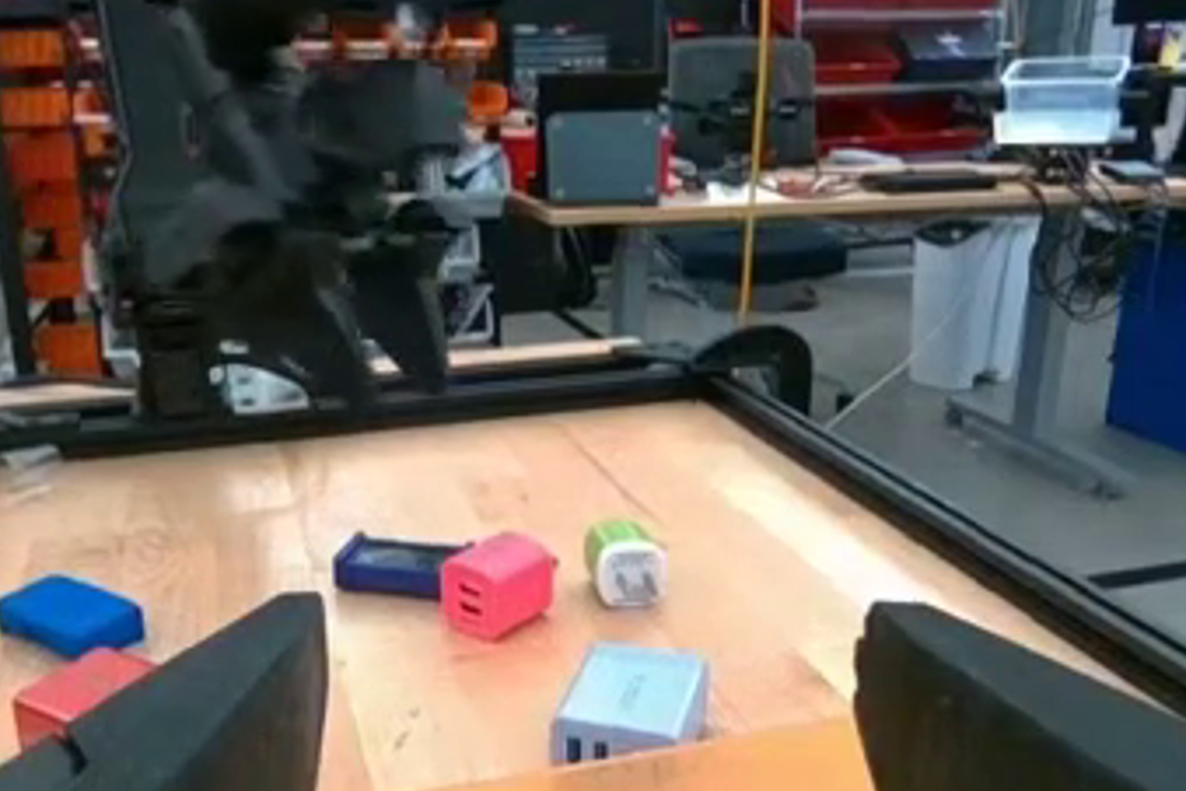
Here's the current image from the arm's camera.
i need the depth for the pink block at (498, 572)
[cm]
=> 47.6
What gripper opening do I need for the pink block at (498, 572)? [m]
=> 0.053
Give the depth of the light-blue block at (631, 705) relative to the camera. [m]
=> 0.389
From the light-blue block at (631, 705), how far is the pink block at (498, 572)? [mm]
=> 104
